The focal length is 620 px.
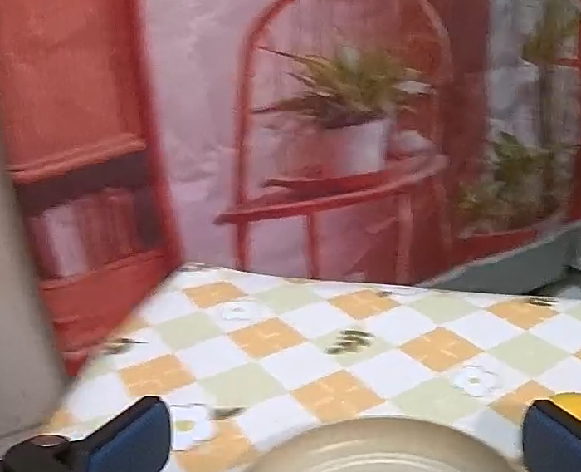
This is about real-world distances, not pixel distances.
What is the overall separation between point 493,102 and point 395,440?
35.03 inches

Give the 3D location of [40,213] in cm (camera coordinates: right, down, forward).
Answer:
(-33.4, -3.2, 78.3)

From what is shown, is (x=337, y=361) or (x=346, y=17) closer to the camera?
(x=337, y=361)

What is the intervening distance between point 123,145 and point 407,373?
50.6cm

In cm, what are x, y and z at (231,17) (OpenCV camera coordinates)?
(-8.5, -30.6, 83.3)

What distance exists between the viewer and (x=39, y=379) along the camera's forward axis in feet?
3.841

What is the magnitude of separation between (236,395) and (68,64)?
48.9cm

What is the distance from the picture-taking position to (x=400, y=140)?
1052mm

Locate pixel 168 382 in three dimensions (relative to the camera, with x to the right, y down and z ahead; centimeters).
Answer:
(-10.5, 12.3, 51.3)

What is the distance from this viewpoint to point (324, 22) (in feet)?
2.971

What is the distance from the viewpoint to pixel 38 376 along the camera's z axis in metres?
1.167

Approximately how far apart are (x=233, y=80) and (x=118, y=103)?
0.172 metres

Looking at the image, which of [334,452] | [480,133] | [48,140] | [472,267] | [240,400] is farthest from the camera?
[472,267]

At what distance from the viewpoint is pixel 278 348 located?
55.2cm

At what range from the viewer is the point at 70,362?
872mm

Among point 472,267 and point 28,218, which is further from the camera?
point 472,267

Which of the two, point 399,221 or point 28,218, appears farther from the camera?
point 399,221

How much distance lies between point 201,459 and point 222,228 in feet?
1.784

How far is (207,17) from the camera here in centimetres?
81.6

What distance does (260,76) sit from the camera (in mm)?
886

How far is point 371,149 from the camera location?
3.374ft

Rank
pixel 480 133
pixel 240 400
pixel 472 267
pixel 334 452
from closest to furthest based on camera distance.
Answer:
1. pixel 334 452
2. pixel 240 400
3. pixel 480 133
4. pixel 472 267

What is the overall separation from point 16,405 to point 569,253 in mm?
1324
